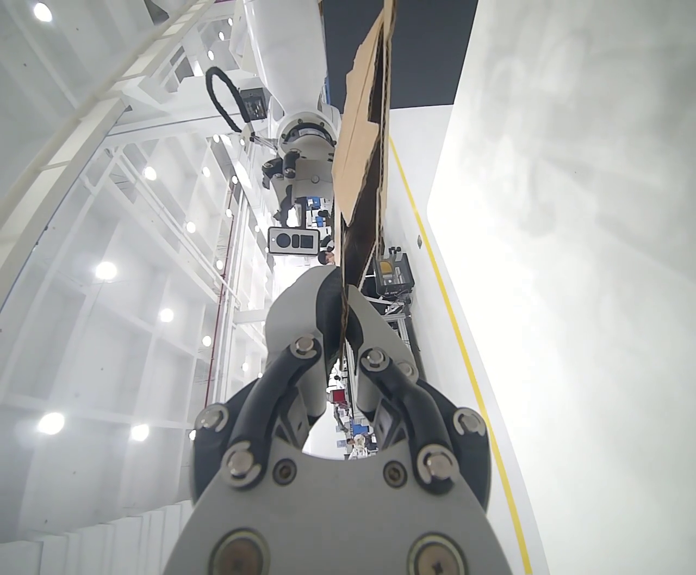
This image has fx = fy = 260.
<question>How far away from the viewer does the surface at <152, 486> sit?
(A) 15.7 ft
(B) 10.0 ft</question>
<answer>A</answer>
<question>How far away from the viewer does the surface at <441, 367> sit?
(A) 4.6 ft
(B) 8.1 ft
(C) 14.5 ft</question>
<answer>B</answer>
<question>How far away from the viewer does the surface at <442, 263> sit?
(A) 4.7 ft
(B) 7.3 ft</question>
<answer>B</answer>
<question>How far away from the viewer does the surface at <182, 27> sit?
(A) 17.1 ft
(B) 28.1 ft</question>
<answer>A</answer>
